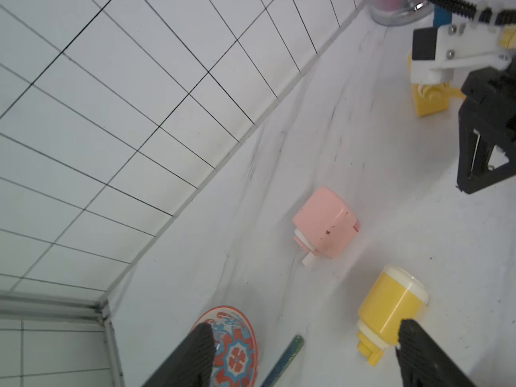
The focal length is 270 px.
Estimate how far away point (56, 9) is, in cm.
33.9
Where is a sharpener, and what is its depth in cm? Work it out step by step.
Pixel: (390, 310)
Edge pixels: (358, 349), (412, 276)
Span in pixels = sqrt((412 - 358)**2 + (349 - 276)**2) = 91 px
Actual span ~ 8.5 cm
Distance from the camera = focal length * actual span / span in pixels = 270 * 8.5 / 91 = 25.2 cm
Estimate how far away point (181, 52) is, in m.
0.446
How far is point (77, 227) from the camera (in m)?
0.490
